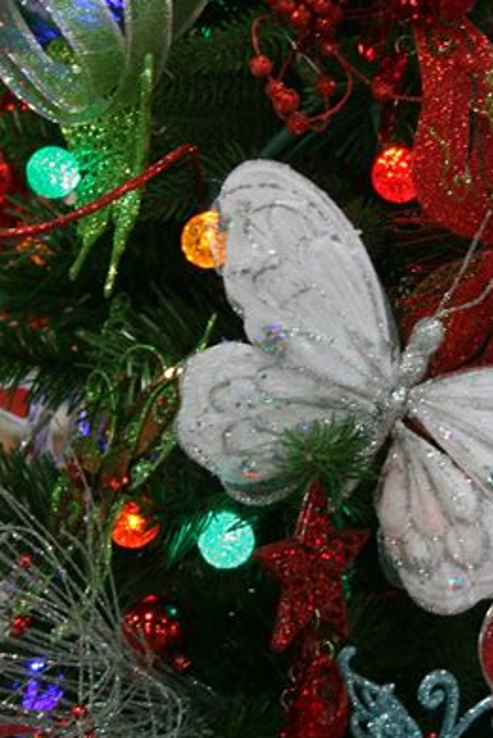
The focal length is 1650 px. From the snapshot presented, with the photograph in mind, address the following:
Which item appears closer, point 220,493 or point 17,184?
point 220,493

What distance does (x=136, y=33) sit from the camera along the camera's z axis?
67 centimetres

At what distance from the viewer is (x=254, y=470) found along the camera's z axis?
600 mm

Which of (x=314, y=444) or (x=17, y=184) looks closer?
(x=314, y=444)

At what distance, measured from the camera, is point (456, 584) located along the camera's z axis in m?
0.59

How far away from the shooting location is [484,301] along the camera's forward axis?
668mm

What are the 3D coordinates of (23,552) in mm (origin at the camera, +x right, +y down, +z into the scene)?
(-98, 81, 734)

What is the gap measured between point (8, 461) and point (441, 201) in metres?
0.23

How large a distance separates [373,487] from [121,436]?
4.1 inches

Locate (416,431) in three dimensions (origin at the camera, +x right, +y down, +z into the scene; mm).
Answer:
(64, 23, 620)

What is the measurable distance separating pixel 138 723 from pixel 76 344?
0.56 ft

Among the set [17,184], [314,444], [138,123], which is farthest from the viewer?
[17,184]

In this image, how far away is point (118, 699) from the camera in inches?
25.7

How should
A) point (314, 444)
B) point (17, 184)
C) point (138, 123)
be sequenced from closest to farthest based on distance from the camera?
point (314, 444) → point (138, 123) → point (17, 184)

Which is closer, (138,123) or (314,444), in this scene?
(314,444)

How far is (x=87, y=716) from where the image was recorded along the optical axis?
0.66 m

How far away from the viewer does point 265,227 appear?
2.00ft

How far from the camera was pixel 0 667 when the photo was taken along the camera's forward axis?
27.0 inches

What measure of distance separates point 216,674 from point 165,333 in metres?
0.15

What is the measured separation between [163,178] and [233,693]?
0.22 metres

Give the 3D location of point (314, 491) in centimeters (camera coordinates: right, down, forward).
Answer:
(2, 4, 60)

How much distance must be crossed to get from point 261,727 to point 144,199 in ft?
0.74

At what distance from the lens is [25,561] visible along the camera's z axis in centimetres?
67
